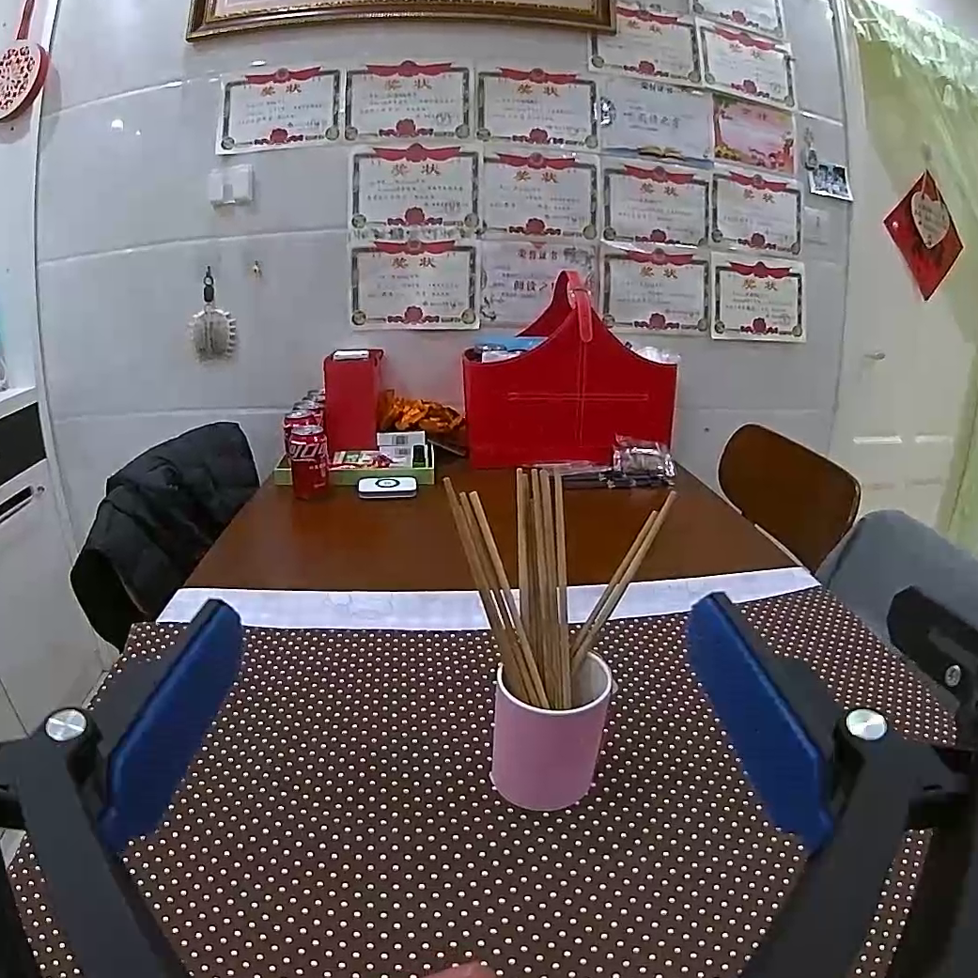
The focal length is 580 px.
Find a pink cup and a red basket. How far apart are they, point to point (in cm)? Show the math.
Pink cup: pixel (543, 750), depth: about 34.8 cm
Red basket: pixel (559, 402), depth: about 108.8 cm
Offset in the image plane: about 31.3 cm
Depth offset = 108.8 - 34.8 = 74.0 cm
Total distance = sqrt(offset in the image plane^2 + depth offset^2) = sqrt(31.3^2 + 74.0^2) = 80.3 cm
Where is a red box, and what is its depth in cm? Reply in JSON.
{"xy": [350, 380], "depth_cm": 111.2}
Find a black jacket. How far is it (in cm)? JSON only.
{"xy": [173, 499], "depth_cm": 81.1}
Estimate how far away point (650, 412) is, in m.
1.11
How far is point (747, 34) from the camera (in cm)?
105.3
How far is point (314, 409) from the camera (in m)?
1.08
